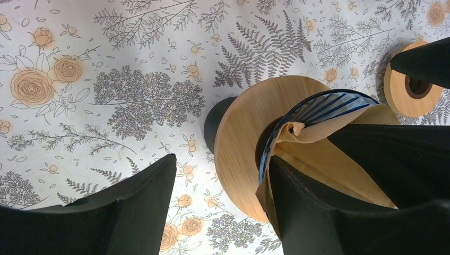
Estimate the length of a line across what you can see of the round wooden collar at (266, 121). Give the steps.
Physical size ≈ 10.3 cm
Edge pixels: (231, 200), (287, 76)
Size in pixels = sqrt((287 - 231)^2 + (200 - 76)^2) = 136 px
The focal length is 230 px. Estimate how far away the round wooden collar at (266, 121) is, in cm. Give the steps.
Distance from the camera = focal length * physical size / size in pixels = 230 * 10.3 / 136 = 17.4 cm
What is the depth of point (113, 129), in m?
0.275
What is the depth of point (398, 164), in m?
0.116
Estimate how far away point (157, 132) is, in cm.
29.0
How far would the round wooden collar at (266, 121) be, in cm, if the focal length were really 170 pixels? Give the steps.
Distance from the camera = focal length * physical size / size in pixels = 170 * 10.3 / 136 = 12.9 cm
